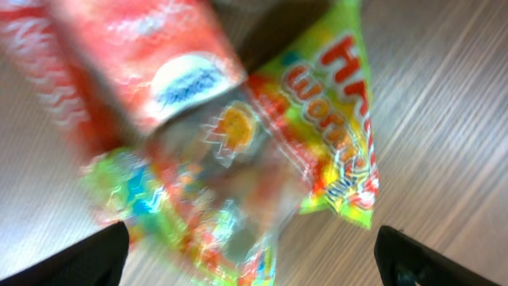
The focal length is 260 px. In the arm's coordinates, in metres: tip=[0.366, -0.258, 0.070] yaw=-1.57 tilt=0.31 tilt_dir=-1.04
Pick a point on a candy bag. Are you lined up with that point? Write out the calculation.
Candy bag: at (309, 86)
Where the gripper would land: (228, 184)
Error right in the picture ≈ 0.042 m
Error up in the picture ≈ 0.051 m
Picture right, in the arm's axes = (cos(yaw), sin(yaw)) = (cos(-1.57), sin(-1.57)) = (0.001, -1.000)
Picture up, in the arm's axes = (-sin(yaw), cos(yaw)) = (1.000, 0.001)
Move = error right * picture right + error up * picture up = 0.042 * (0.001, -1.000) + 0.051 * (1.000, 0.001) = (0.051, -0.042) m
Goal = tip + move = (0.366, -0.258) + (0.051, -0.042) = (0.417, -0.300) m
Length of the move = sqrt(0.051^2 + (-0.042)^2) = 0.066 m
Lined up (within 0.02 m)? 0.066 >= 0.02, so no
